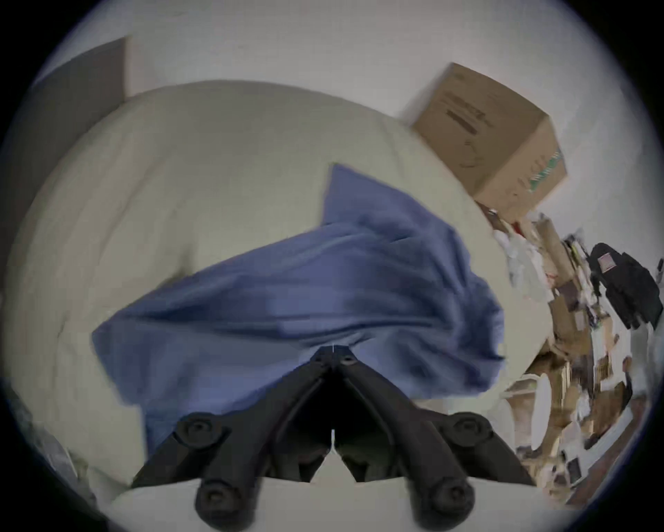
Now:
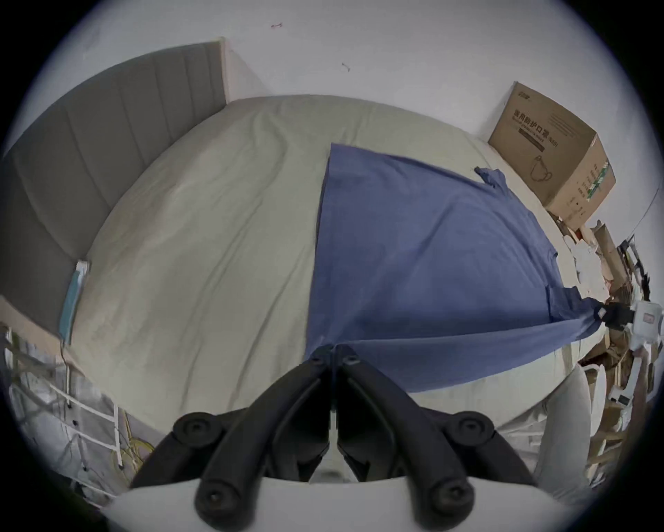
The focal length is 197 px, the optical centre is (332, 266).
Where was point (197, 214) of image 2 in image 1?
out of view
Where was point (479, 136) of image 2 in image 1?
[402, 119]
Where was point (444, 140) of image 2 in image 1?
[342, 117]
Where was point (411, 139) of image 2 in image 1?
[286, 115]
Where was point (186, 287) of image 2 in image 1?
out of view
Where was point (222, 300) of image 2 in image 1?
out of view
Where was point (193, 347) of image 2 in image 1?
out of view
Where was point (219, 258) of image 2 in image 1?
out of view
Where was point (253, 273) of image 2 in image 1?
out of view
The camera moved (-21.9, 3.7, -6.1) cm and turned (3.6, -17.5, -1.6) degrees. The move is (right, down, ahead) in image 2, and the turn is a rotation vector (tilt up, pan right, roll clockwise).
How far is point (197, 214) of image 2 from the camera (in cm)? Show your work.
Same point in image 1: out of view, so can't triangulate
Depth ~ 25.7 cm
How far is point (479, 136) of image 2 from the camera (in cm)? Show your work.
Same point in image 1: (402, 119)
Lens distortion: too large to triangulate
Depth ~ 78.5 cm
